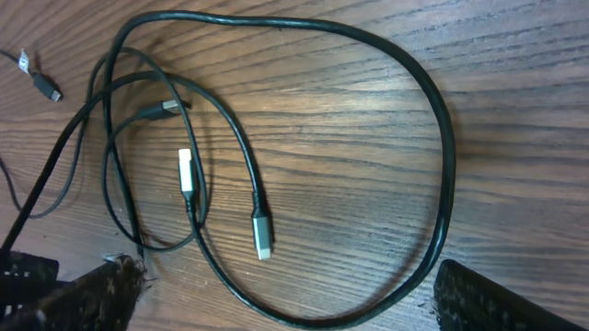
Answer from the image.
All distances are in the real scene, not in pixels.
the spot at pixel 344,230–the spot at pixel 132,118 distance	15.3 centimetres
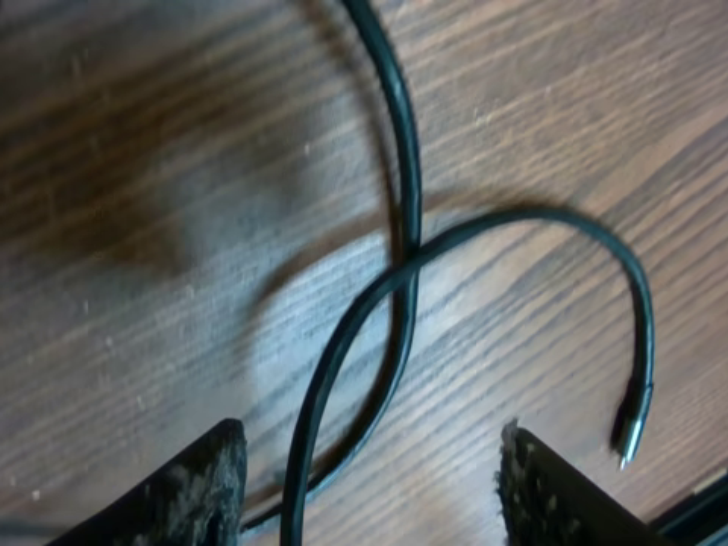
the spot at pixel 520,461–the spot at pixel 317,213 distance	6.9 centimetres
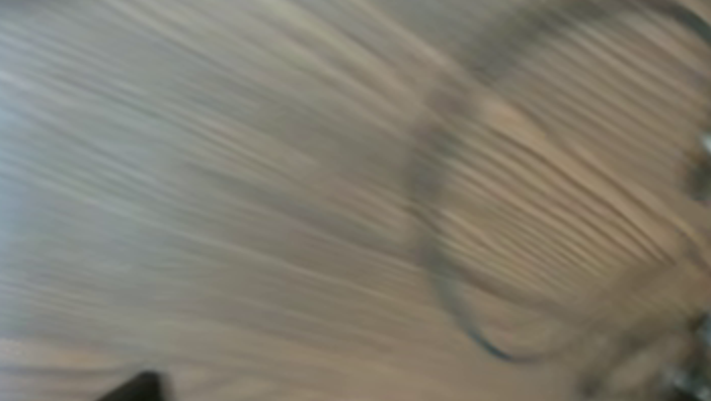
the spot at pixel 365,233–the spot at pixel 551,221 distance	8.9 centimetres
